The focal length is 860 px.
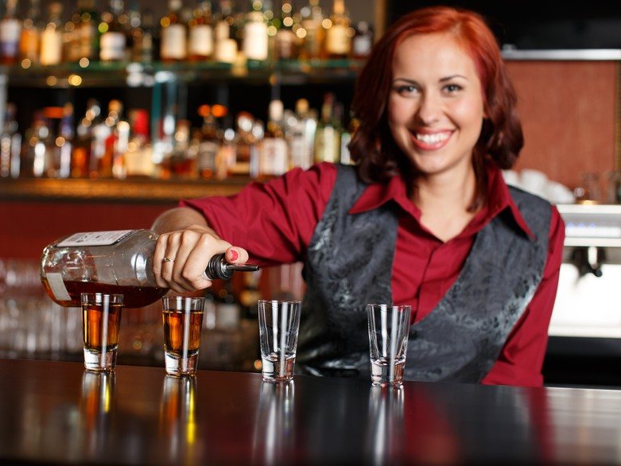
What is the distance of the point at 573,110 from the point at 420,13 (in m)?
1.37

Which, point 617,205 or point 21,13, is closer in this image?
point 617,205

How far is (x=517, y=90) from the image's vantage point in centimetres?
287

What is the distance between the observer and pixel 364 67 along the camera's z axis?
177 cm

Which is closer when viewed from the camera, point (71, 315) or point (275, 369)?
point (275, 369)

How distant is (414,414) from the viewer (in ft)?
2.75

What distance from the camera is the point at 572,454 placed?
26.3 inches

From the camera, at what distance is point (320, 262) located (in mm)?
1644

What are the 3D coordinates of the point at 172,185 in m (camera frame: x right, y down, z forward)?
(-0.48, -0.17, 3.02)

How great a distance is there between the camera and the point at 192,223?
4.70 feet

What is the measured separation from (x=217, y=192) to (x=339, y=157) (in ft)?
1.44

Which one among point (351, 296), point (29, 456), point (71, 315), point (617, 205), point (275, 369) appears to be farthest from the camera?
point (71, 315)

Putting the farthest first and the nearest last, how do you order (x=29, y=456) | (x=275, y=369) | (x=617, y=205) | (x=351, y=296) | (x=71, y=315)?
1. (x=71, y=315)
2. (x=617, y=205)
3. (x=351, y=296)
4. (x=275, y=369)
5. (x=29, y=456)

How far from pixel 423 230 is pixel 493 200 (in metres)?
0.16

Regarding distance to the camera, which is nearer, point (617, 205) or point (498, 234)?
point (498, 234)

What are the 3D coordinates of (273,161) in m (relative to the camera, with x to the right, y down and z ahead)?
(-0.13, -0.25, 2.99)

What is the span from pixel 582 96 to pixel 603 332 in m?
0.82

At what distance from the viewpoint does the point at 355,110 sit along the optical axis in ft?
5.94

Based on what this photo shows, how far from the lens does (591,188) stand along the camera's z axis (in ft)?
8.92

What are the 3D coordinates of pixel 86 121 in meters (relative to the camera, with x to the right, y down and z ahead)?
(-0.88, -0.44, 3.38)

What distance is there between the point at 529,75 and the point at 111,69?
1491 mm

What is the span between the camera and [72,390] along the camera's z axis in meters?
0.92

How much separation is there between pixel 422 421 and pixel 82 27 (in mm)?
2716
